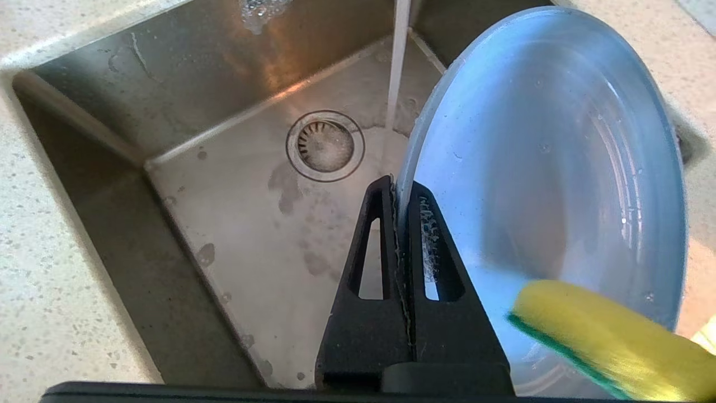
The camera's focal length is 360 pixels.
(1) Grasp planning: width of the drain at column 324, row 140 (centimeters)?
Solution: Around 11.6cm, I'd say.
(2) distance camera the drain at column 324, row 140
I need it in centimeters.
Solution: Somewhere near 54.6cm.
